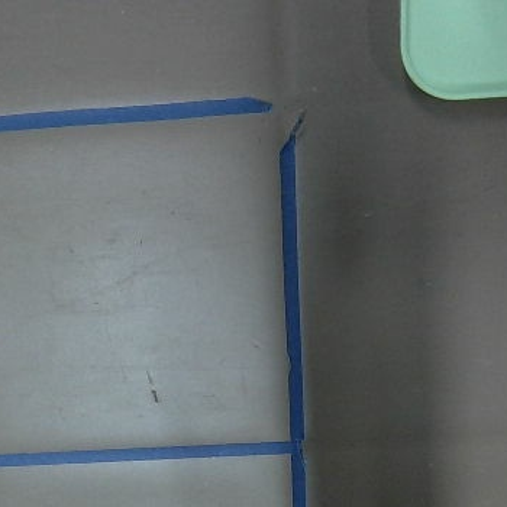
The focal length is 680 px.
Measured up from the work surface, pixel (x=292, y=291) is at 0.0 centimetres.
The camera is 45.8 centimetres above the work surface.
